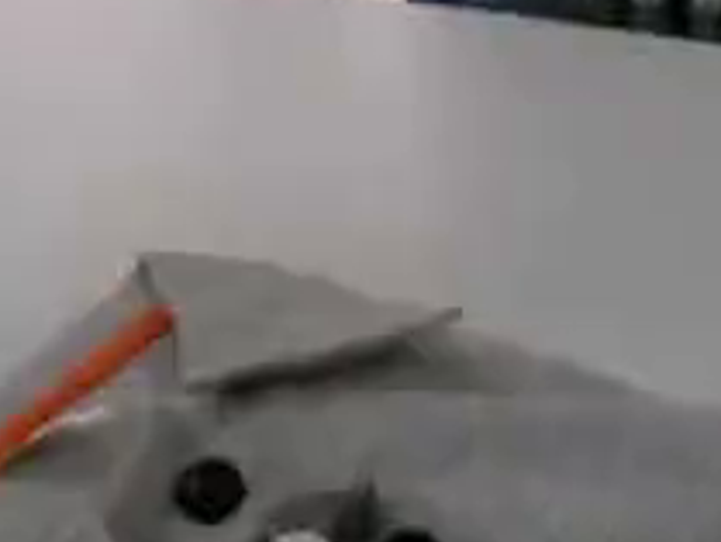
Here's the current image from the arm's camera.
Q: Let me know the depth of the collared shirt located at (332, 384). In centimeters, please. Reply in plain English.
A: The z-distance from the camera to the collared shirt located at (332, 384) is 31.3 cm.
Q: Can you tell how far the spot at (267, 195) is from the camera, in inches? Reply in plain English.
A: Along the camera's viewing axis, the spot at (267, 195) is 16.9 in out.
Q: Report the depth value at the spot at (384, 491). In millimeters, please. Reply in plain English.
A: The estimated depth of the spot at (384, 491) from the camera is 277 mm.
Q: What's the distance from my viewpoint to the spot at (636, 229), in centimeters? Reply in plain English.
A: The depth of the spot at (636, 229) is 38.3 cm.
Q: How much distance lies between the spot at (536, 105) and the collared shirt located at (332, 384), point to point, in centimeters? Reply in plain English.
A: distance from the spot at (536, 105) to the collared shirt located at (332, 384) is roughly 21.3 cm
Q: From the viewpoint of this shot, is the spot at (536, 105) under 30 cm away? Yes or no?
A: no
